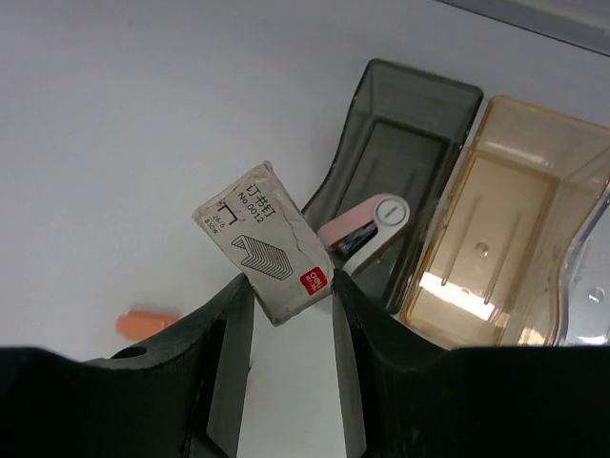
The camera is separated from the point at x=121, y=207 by 33cm.
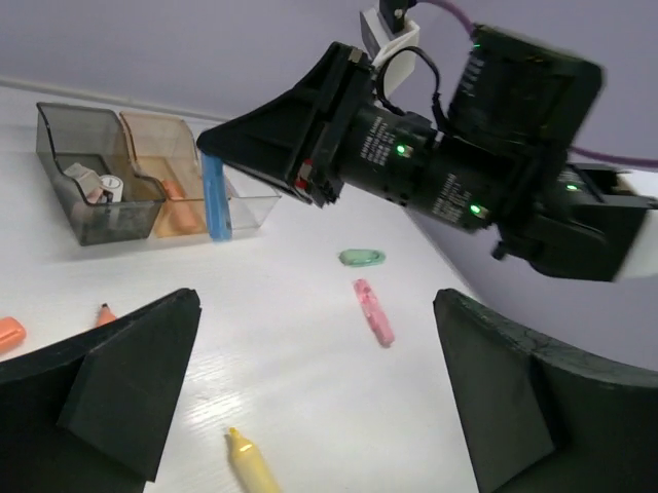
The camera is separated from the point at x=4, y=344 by 31cm.
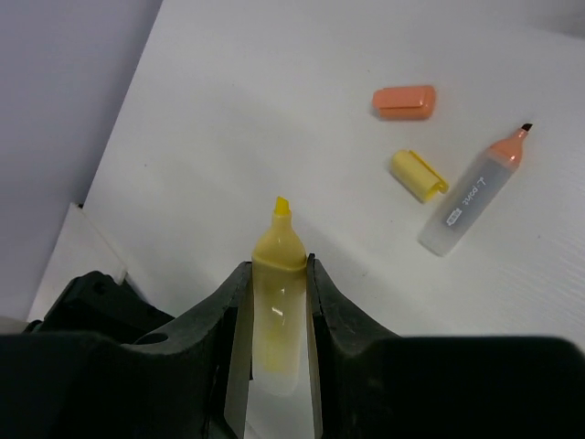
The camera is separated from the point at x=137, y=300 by 20cm.
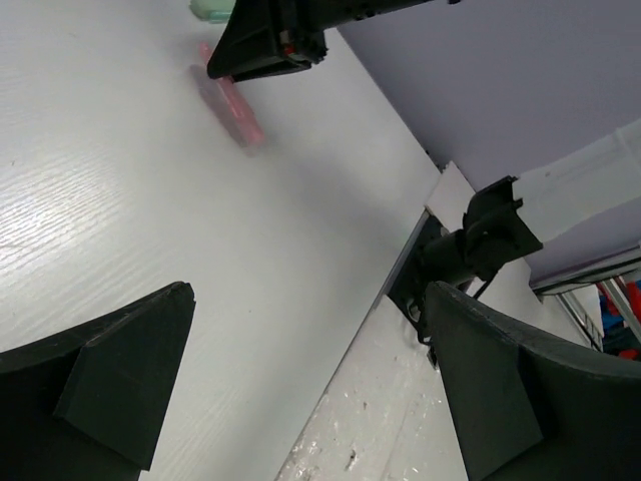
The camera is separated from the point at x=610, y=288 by 116cm.
